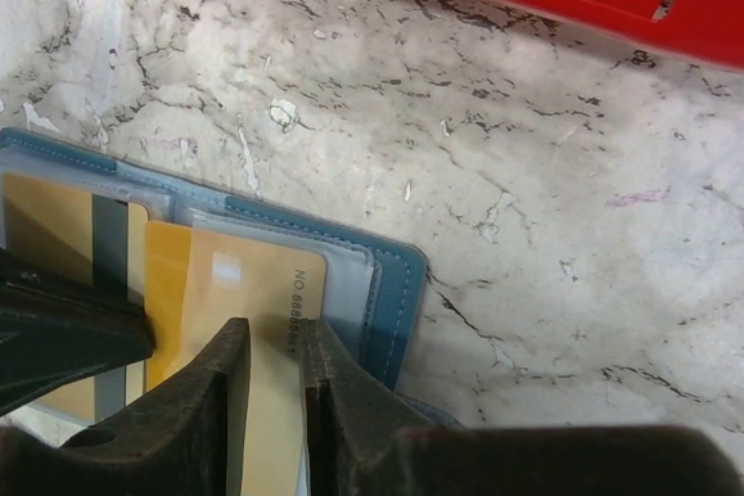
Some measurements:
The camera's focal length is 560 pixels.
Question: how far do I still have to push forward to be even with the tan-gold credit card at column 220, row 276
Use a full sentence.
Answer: Along the tool axis, the tan-gold credit card at column 220, row 276 sits beyond the tool tip by 1.7 cm.

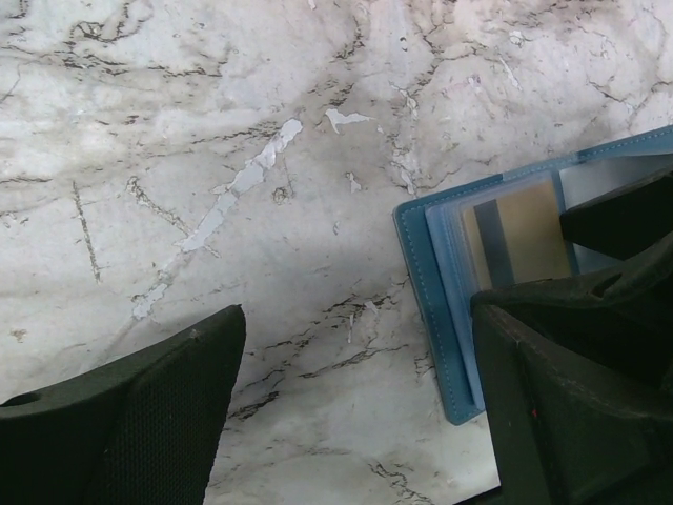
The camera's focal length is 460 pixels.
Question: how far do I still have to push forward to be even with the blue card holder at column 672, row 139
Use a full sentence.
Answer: Along the tool axis, the blue card holder at column 672, row 139 sits beyond the tool tip by 12.5 cm.

